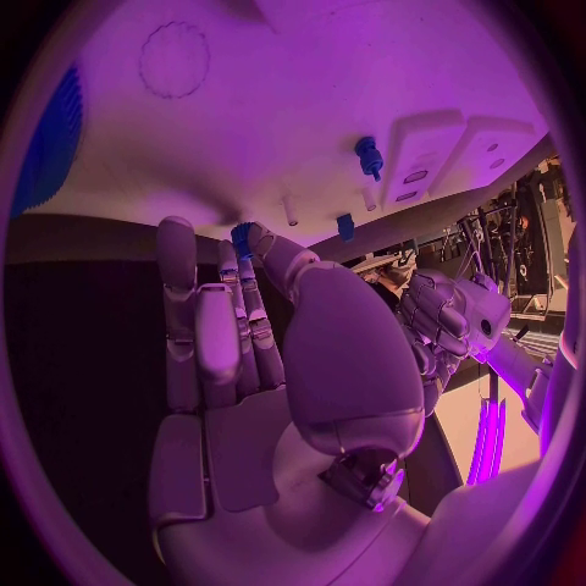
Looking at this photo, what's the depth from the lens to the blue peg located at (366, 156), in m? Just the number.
0.076
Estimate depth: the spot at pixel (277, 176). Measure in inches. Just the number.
3.6
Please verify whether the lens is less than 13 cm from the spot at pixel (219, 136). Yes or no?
yes
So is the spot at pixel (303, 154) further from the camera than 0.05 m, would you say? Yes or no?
yes
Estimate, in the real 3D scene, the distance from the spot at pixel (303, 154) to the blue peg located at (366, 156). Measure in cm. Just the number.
3.7
